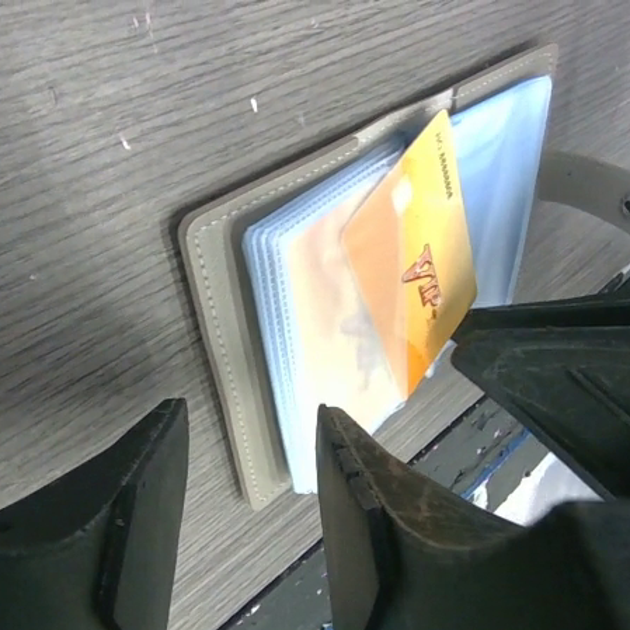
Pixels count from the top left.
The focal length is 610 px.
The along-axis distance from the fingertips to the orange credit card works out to 5.5 centimeters.
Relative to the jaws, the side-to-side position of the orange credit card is 4.6 centimeters to the right.
